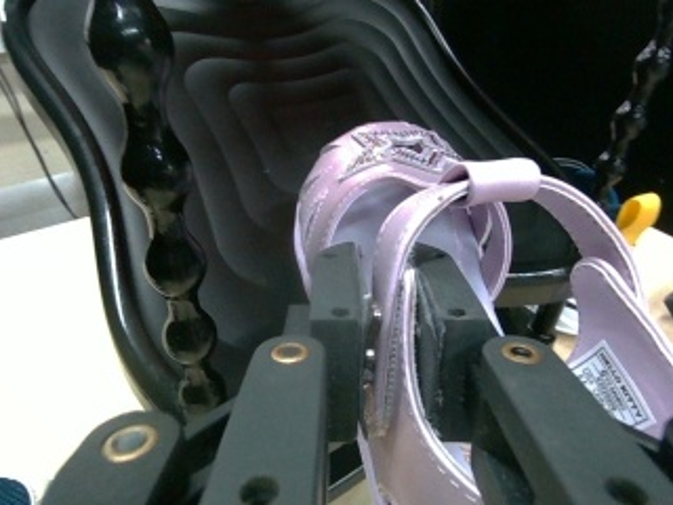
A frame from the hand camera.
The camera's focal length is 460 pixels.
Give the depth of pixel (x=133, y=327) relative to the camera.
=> Approximately 174 mm.
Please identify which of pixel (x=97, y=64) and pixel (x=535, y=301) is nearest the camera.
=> Pixel (x=97, y=64).
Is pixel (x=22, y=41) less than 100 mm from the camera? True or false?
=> False.
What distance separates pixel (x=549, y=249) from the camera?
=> Approximately 272 mm.
